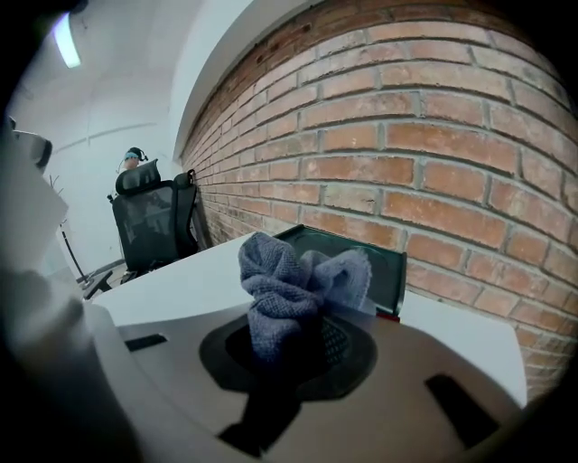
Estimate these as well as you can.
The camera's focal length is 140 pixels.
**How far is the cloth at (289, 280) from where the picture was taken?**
The cloth at (289, 280) is at a depth of 8.7 centimeters.

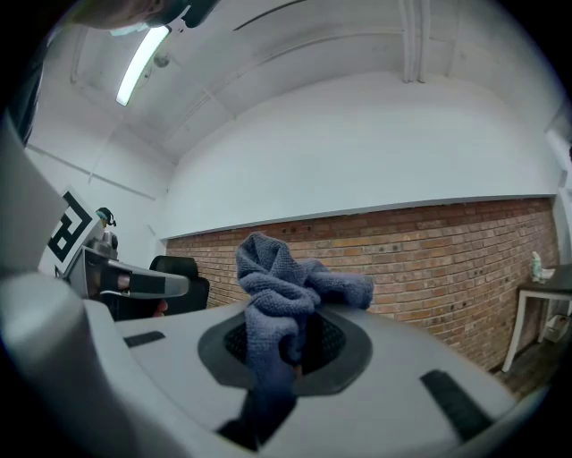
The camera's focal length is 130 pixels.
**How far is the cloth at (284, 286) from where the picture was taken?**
The cloth at (284, 286) is at a depth of 8.1 centimeters.

